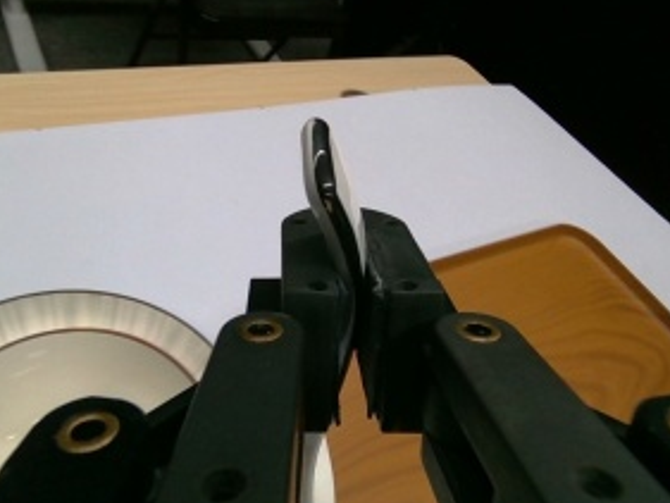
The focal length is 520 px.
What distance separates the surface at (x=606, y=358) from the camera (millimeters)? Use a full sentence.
Measured from the camera, the surface at (x=606, y=358) is 420 mm away.
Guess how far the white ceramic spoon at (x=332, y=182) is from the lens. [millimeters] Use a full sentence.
The white ceramic spoon at (x=332, y=182) has a depth from the camera of 90 mm.
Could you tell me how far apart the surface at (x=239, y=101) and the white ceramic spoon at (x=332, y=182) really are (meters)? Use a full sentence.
The segment joining the surface at (x=239, y=101) and the white ceramic spoon at (x=332, y=182) has a length of 0.463 m.
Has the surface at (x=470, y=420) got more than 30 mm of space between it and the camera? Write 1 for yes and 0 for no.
1
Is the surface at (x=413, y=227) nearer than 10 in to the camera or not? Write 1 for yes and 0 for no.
0
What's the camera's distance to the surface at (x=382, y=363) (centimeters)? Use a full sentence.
The z-distance from the camera to the surface at (x=382, y=363) is 8.7 cm.
